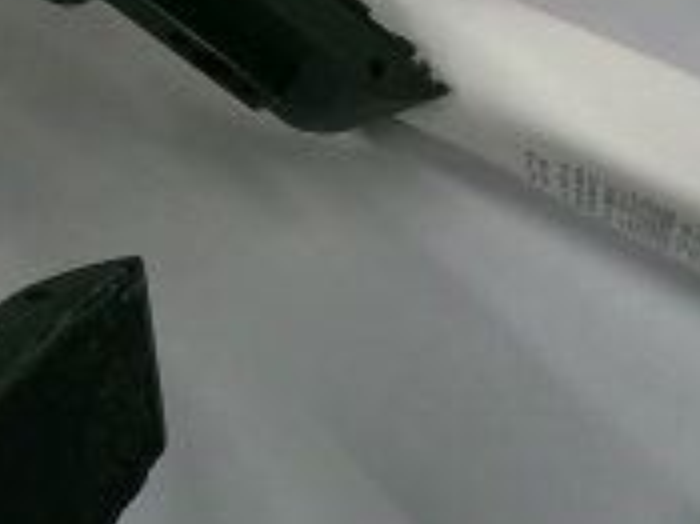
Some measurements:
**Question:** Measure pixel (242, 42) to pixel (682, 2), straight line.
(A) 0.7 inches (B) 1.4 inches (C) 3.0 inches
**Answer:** (C) 3.0 inches

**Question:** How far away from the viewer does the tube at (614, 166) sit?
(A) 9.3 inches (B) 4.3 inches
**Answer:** (B) 4.3 inches

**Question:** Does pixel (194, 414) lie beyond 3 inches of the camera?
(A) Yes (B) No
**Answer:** (A) Yes

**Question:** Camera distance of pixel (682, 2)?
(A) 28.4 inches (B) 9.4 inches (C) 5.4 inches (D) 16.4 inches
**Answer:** (C) 5.4 inches

